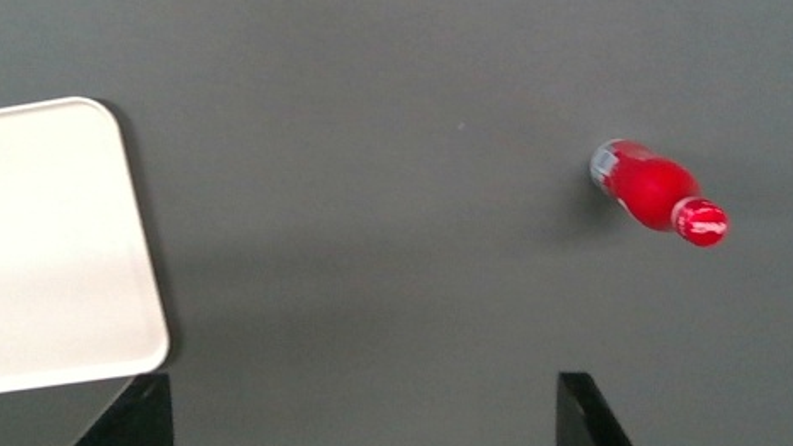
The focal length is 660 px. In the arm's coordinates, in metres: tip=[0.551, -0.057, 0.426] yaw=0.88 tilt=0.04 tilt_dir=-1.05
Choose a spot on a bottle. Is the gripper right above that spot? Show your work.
Bottle: at (649, 183)
Going straight down, the gripper lands at: (396, 138)
Error right in the image ≈ 0.179 m
Error up in the image ≈ -0.019 m
Image right, in the arm's axes = (cos(yaw), sin(yaw)) = (cos(0.88), sin(0.88)) = (0.637, 0.771)
Image up, in the arm's axes = (-sin(yaw), cos(yaw)) = (-0.771, 0.637)
Move = error right × image right + error up × image up = 0.179 × (0.637, 0.771) + (-0.019) × (-0.771, 0.637) = (0.129, 0.126) m
Target = tip + move = (0.551, -0.057) + (0.129, 0.126) = (0.680, 0.069) m
Length of the move = √(0.129² + 0.126²) = 0.180 m
Lined up (within 0.02 m)? 0.180 ≥ 0.02, so no
